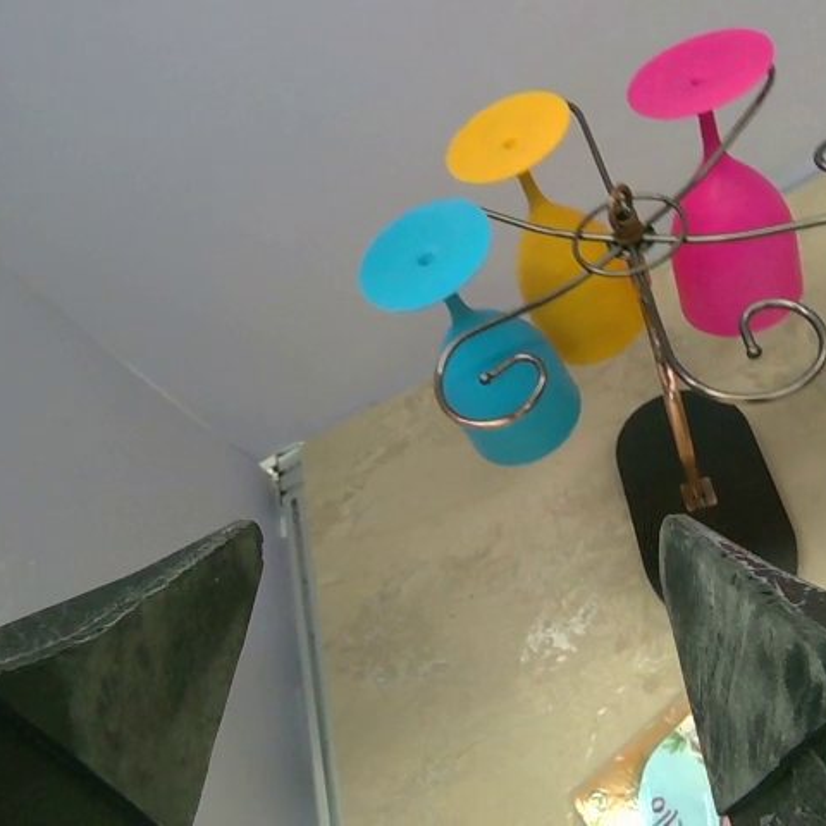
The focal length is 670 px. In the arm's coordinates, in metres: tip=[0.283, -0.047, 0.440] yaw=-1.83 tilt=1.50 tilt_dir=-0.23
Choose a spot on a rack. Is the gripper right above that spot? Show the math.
Rack: at (625, 224)
Where the gripper would land: (707, 802)
Error right in the image ≈ 0.043 m (measured parallel to the ground, though from here the point appears left of the landing spot)
Error up in the image ≈ 0.198 m
Image right, in the arm's axes = (cos(yaw), sin(yaw)) = (cos(-1.83), sin(-1.83)) = (-0.256, -0.967)
Image up, in the arm's axes = (-sin(yaw), cos(yaw)) = (0.967, -0.256)
Move = error right · image right + error up · image up = 0.043 · (-0.256, -0.967) + 0.198 · (0.967, -0.256) = (0.180, -0.092) m
New position = tip + move = (0.283, -0.047) + (0.180, -0.092) = (0.463, -0.139) m
Length of the move = √(0.180² + (-0.092)²) = 0.202 m
Lined up (within 0.02 m)? 0.202 ≥ 0.02, so no
